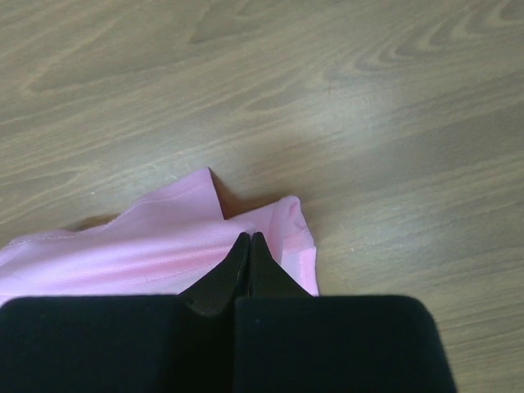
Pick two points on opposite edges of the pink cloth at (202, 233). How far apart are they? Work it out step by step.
True size ≈ 24.4 cm
Endpoints: (13, 240), (308, 230)
Size in pixels = √((308 - 13)² + (240 - 230)²) = 295 px
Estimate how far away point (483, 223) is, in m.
0.229
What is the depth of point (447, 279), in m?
0.238
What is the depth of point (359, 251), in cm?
24.2
